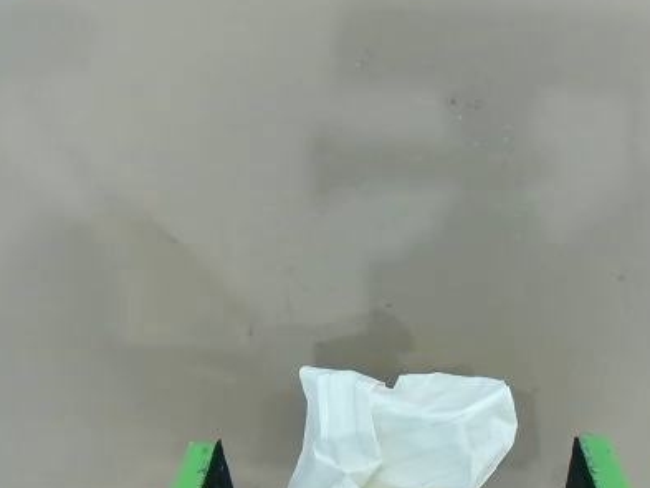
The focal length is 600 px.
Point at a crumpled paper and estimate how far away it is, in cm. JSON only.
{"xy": [404, 449], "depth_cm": 13.2}
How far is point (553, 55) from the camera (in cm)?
13.7
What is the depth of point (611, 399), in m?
0.156
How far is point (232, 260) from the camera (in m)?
0.154
